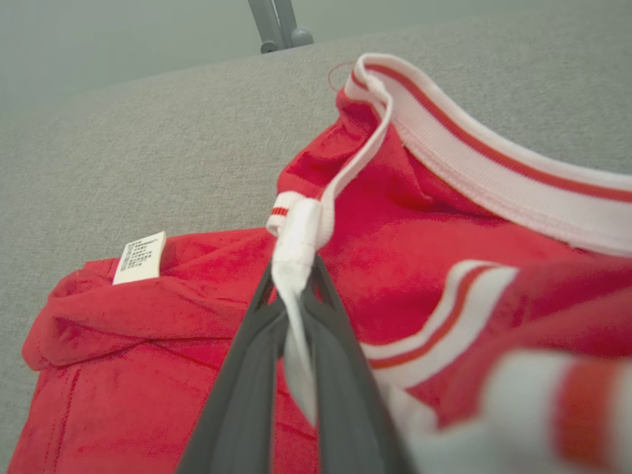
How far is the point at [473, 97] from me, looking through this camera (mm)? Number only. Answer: 217
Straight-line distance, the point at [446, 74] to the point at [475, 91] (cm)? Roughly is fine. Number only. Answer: 3
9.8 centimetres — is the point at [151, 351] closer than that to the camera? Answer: no
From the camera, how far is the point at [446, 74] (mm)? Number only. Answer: 234
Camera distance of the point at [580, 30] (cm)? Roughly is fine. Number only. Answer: 24
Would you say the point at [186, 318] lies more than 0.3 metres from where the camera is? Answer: no
